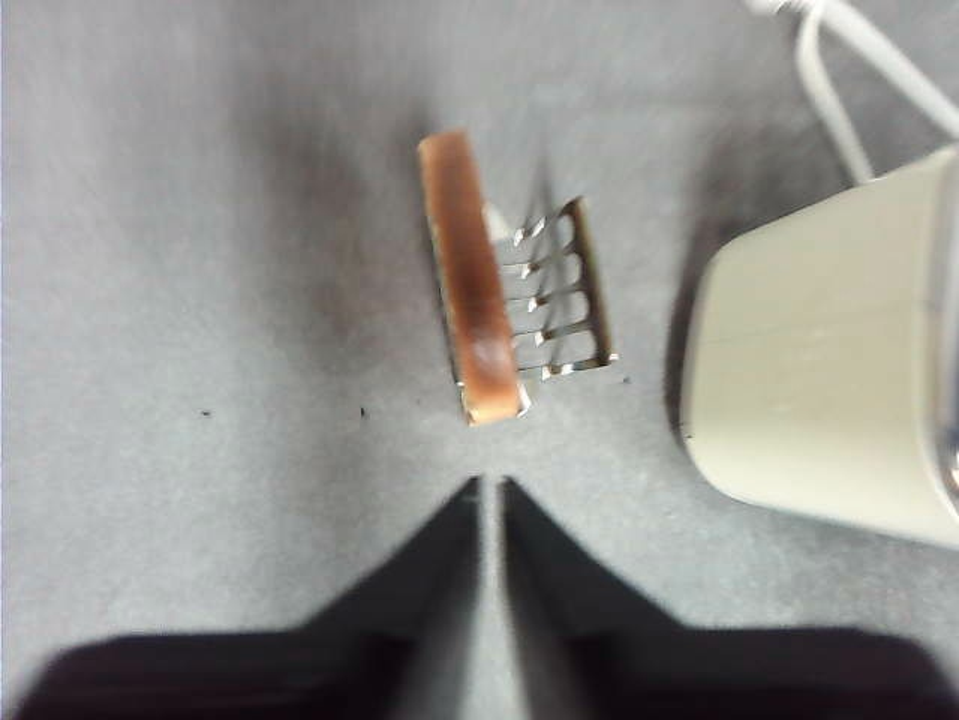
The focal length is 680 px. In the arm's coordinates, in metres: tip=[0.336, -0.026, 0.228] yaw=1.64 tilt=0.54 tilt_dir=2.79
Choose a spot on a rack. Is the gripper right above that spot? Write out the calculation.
Rack: at (562, 291)
Where the gripper would land: (389, 468)
Offset right in the image ≈ 0.094 m
Offset up in the image ≈ 0.097 m
Image right, in the arm's axes = (cos(yaw), sin(yaw)) = (cos(1.64), sin(1.64)) = (-0.069, 0.998)
Image up, in the arm's axes = (-sin(yaw), cos(yaw)) = (-0.998, -0.069)
Move = offset right · image right + offset up · image up = 0.094 · (-0.069, 0.998) + 0.097 · (-0.998, -0.069) = (-0.103, 0.087) m
Target = tip + move = (0.336, -0.026) + (-0.103, 0.087) = (0.233, 0.061) m
Length of the move = √((-0.103)² + 0.087²) = 0.135 m
Lined up (within 0.02 m)? 0.135 ≥ 0.02, so no
